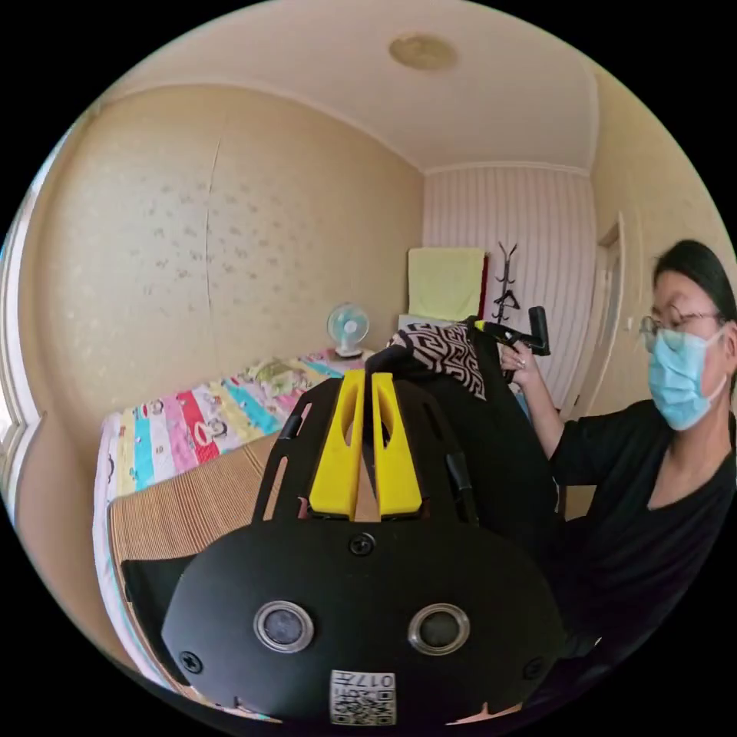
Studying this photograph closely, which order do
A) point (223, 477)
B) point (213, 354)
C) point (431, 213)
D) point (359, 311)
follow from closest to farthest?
point (223, 477) < point (213, 354) < point (359, 311) < point (431, 213)

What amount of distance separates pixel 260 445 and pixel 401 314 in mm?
2299

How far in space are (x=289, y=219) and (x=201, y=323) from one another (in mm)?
962

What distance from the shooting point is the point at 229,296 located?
3.874 feet

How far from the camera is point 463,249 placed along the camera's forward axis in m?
2.012

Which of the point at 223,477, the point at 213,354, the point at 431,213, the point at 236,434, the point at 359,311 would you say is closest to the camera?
the point at 223,477

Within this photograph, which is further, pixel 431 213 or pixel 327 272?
pixel 431 213

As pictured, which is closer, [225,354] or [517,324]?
[225,354]

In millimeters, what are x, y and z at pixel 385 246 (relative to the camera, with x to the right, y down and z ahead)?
(147, -1410, 2101)

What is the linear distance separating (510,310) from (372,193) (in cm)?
194.2

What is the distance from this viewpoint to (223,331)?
4.022 ft

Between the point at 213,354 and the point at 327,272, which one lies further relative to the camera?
the point at 327,272

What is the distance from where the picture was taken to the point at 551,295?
177.8 centimetres

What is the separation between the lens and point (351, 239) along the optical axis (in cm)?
176.0

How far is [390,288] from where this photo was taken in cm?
236.0

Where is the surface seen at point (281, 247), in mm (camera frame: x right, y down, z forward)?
(-657, -933, 1331)

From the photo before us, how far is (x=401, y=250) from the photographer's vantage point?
229.7cm

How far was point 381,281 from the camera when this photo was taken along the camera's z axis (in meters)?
2.226

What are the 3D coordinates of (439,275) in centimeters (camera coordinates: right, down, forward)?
(76.9, -114.8, 225.8)

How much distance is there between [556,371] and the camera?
1939 millimetres

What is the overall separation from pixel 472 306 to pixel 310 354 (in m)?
1.761

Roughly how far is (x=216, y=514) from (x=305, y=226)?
183.3cm

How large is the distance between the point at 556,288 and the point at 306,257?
2520mm
